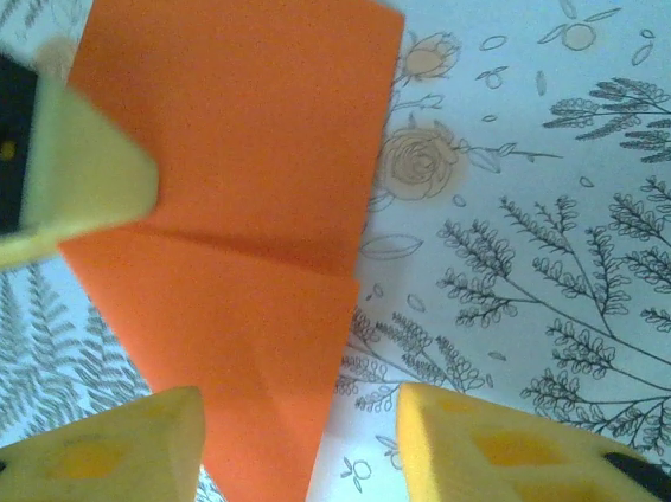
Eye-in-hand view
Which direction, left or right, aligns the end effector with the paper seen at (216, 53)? It's left for the paper seen at (216, 53).
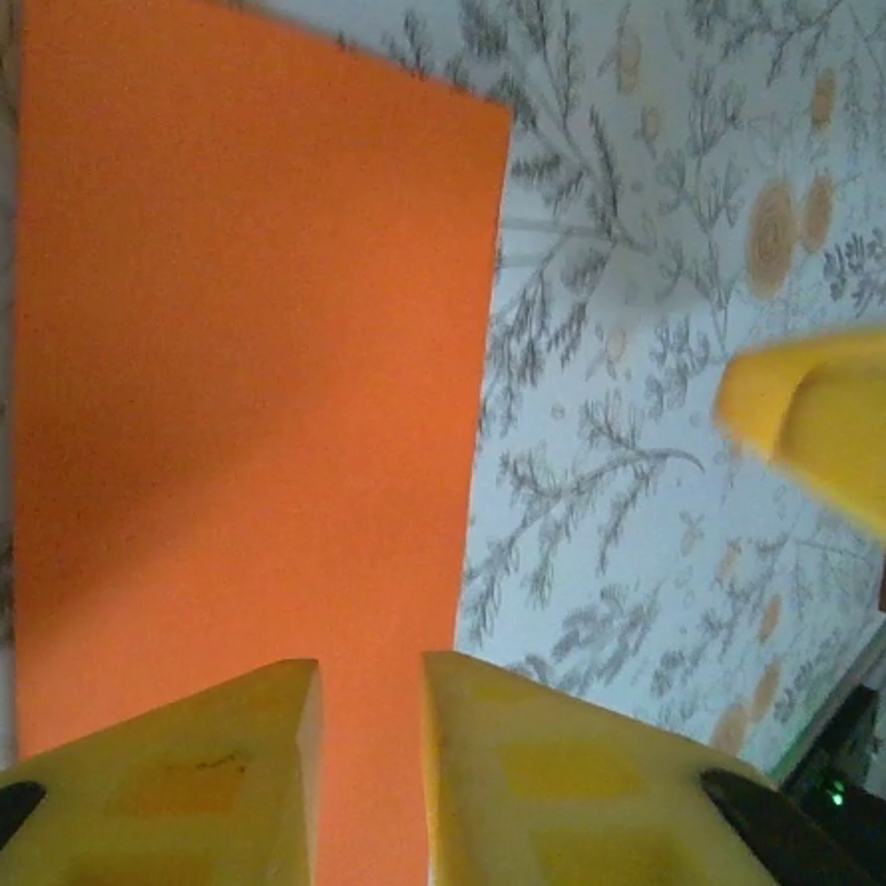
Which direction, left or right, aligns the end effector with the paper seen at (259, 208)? It's left for the paper seen at (259, 208).
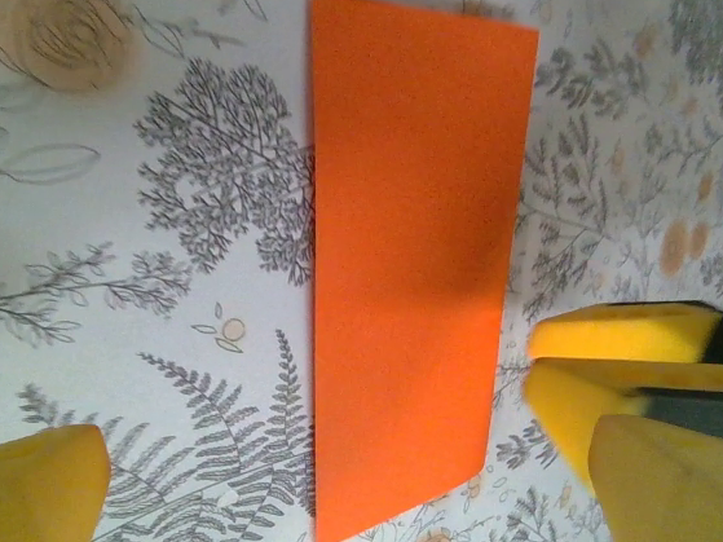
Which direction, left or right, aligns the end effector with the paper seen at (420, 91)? It's right for the paper seen at (420, 91).
